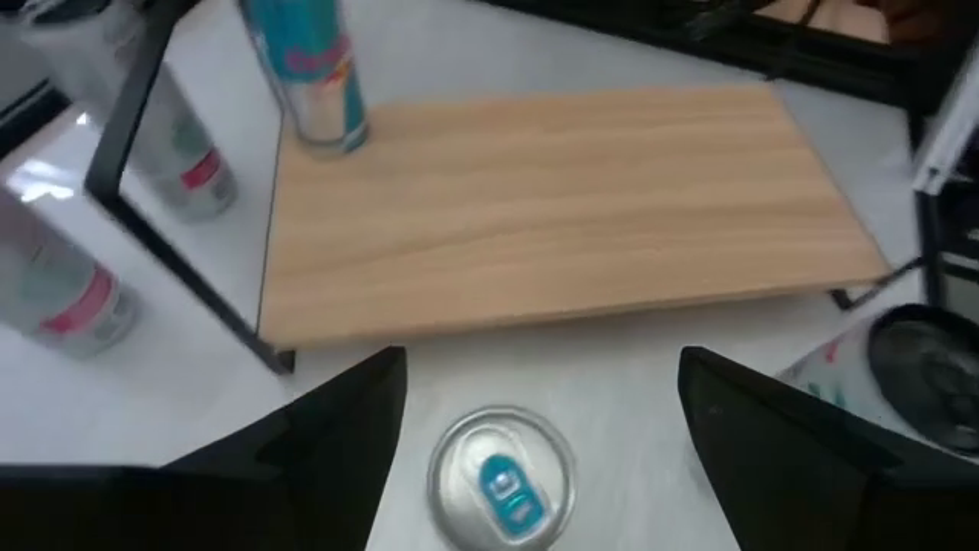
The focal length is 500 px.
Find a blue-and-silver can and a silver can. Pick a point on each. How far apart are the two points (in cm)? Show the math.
Blue-and-silver can: at (297, 25), depth ≈ 26.6 cm
Silver can: at (66, 303), depth ≈ 27.6 cm
Difference across the image ≈ 20.3 cm
Depth difference = 27.6 − 26.6 = 1.0 cm
Total distance = √(difference across the image² + depth difference²) = √(20.3² + 1.0²) = 20.3 cm
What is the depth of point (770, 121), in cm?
39.4
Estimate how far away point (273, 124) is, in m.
0.43
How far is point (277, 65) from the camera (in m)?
0.29
